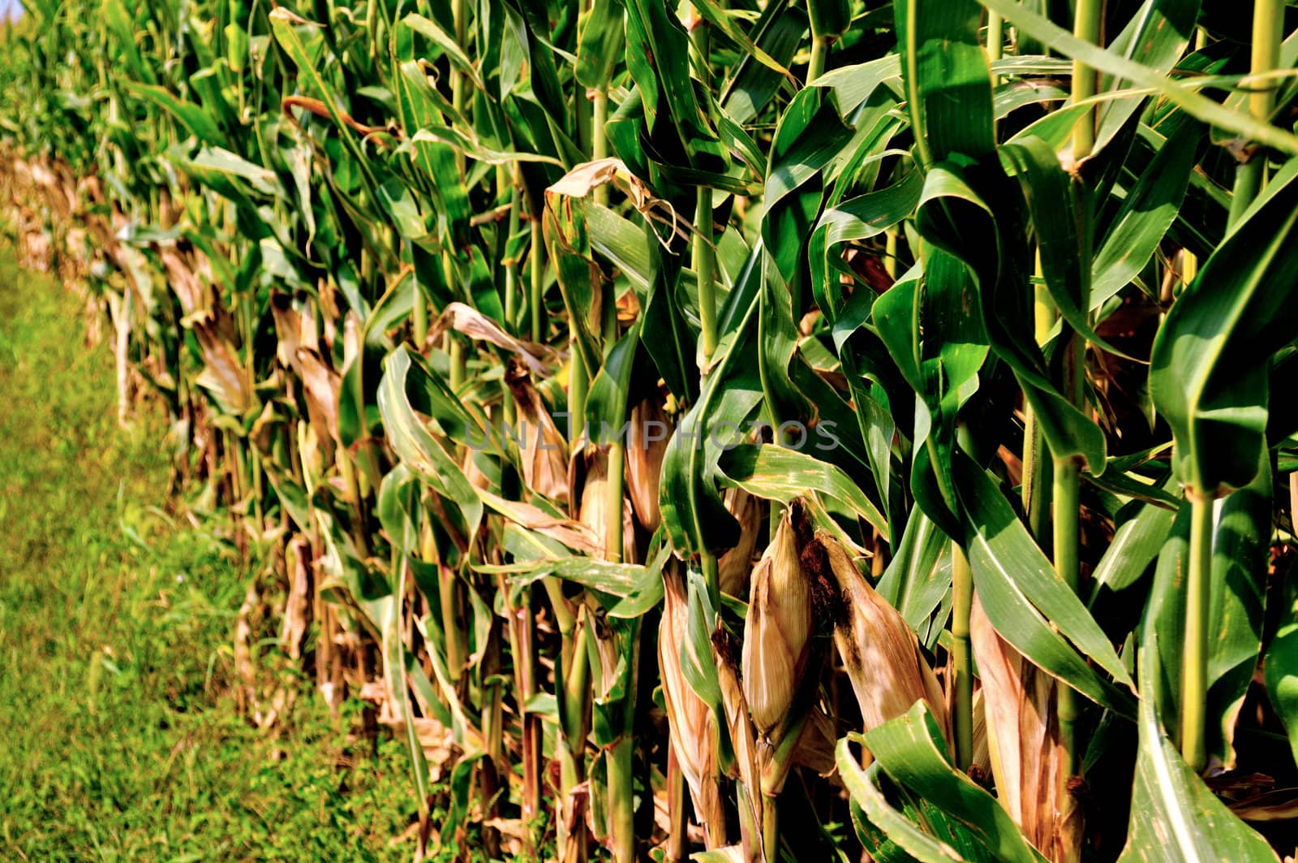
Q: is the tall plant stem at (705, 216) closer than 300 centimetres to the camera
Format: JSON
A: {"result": true}
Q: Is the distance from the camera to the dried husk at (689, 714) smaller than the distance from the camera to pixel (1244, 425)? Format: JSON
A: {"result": false}
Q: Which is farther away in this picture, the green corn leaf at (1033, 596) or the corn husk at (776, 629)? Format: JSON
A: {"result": "corn husk"}
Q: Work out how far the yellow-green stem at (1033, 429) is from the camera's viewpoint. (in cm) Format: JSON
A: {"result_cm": 128.4}
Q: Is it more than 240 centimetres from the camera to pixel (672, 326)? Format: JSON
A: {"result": false}
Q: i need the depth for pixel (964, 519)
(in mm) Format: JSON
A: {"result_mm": 1279}
